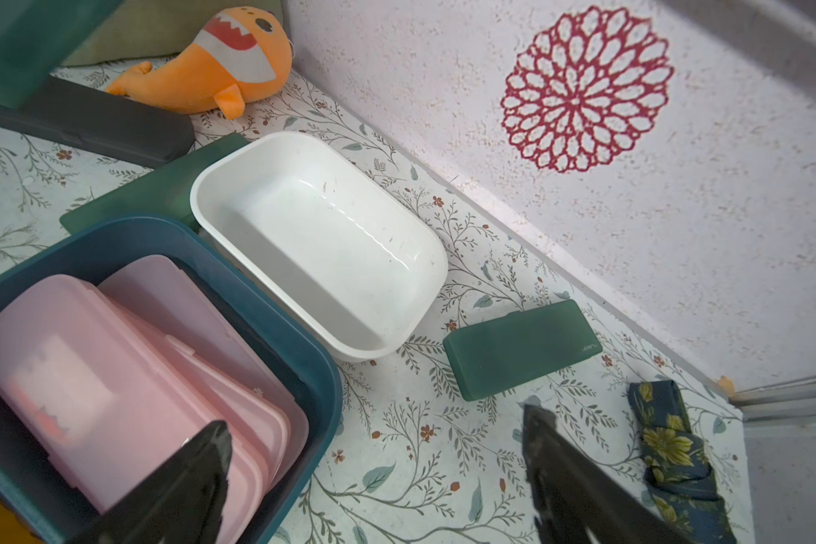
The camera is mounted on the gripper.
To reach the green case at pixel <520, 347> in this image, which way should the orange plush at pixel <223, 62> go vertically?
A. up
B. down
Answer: B. down
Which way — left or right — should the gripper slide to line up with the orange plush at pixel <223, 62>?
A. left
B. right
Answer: A. left
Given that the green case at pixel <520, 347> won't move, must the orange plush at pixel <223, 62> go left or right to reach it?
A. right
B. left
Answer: A. right
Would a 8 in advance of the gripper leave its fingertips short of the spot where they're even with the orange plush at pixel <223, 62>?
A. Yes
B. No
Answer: A. Yes
